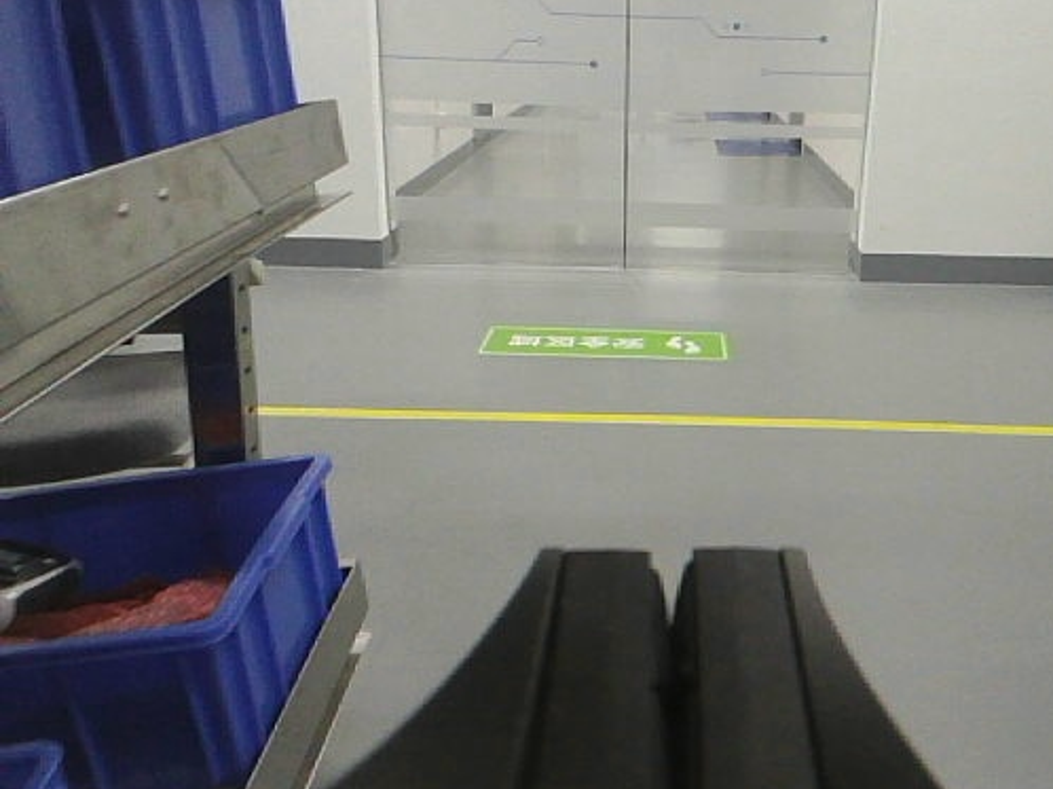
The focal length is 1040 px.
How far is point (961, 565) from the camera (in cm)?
198.6
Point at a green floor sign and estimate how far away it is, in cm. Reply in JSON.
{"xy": [588, 343], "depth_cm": 321.5}
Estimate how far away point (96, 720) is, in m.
0.891
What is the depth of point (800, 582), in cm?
12.8
